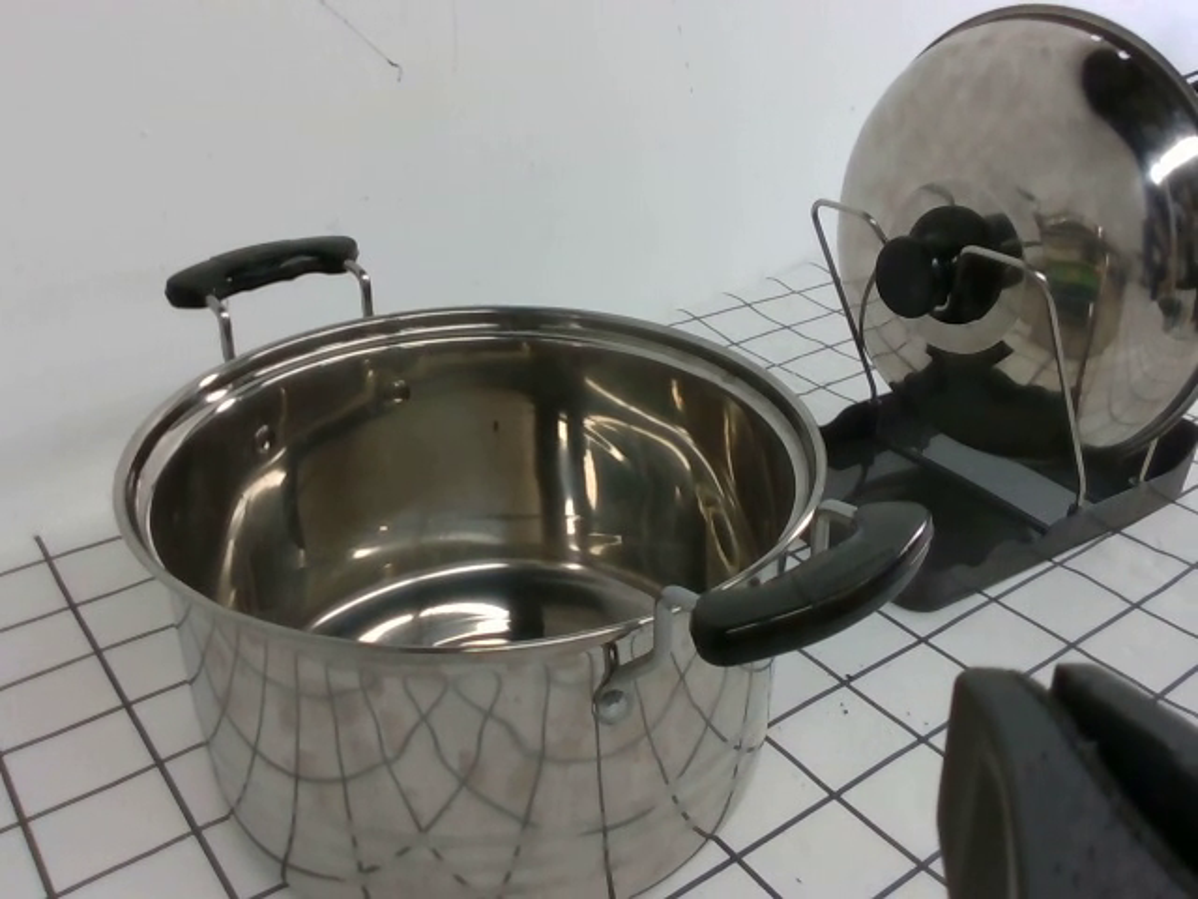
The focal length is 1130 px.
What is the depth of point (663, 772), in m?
0.341
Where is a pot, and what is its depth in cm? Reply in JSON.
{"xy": [468, 551], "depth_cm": 50.6}
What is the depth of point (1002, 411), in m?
0.538
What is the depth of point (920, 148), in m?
0.513
